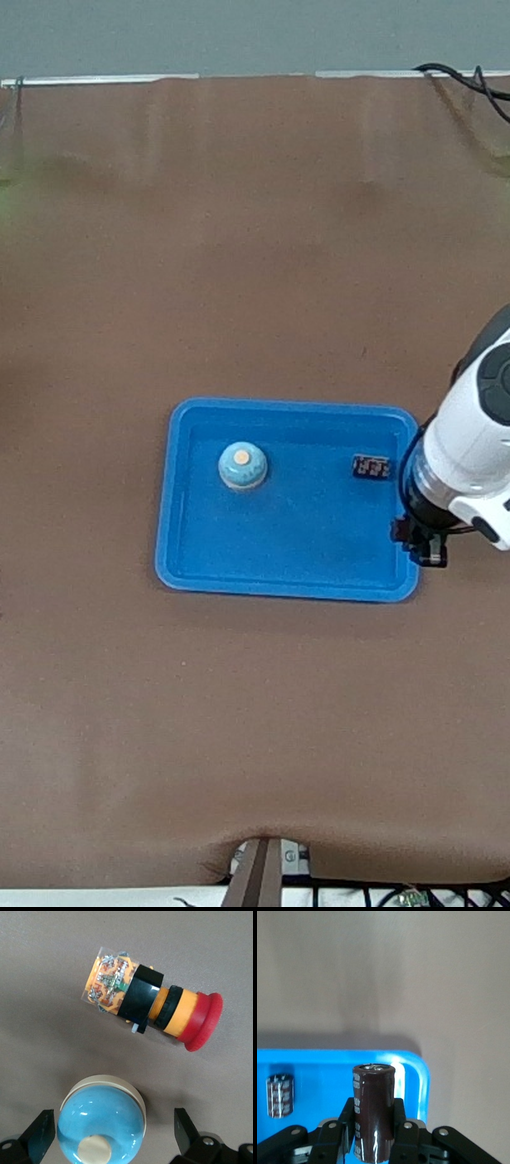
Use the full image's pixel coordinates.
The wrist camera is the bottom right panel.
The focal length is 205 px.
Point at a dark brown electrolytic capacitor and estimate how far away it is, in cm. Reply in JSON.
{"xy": [373, 1111], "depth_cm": 13.1}
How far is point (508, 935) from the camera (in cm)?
24.1
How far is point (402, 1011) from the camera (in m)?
0.253
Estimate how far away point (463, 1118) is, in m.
0.295
